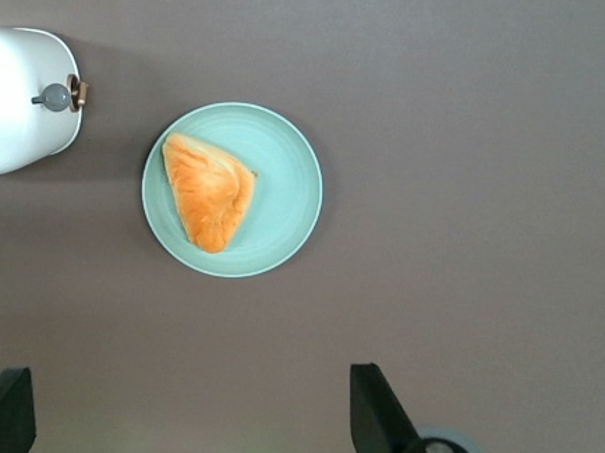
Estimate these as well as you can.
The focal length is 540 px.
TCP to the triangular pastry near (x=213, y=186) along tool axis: 0.415 m
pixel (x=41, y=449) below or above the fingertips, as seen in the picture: below
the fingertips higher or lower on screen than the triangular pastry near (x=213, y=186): lower
